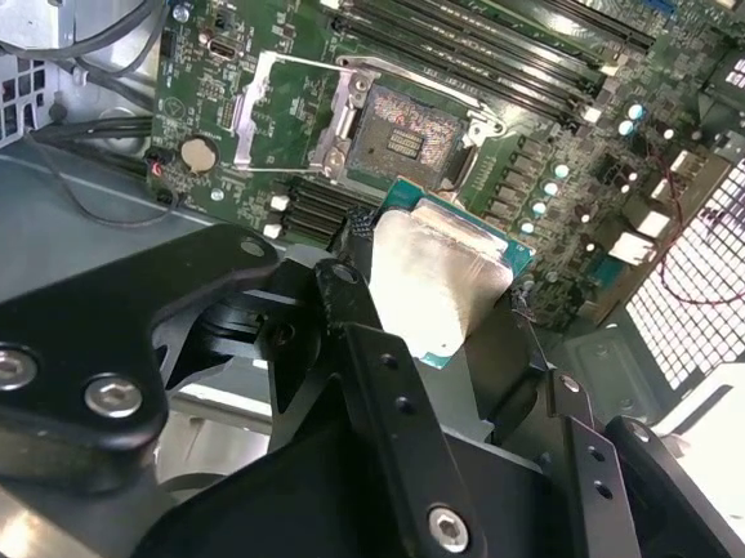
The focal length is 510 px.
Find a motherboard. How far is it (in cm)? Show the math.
Location: (534, 115)
Edges: (151, 166), (701, 166)
Apparent size = 701 - 151 = 550 px
Actual size ≈ 31.7 cm
Depth = focal length · actual size / apparent size = 510 · 31.7 / 550 = 29.4 cm
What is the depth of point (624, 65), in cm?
27.5
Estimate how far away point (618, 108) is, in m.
0.287
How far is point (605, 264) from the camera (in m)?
0.339
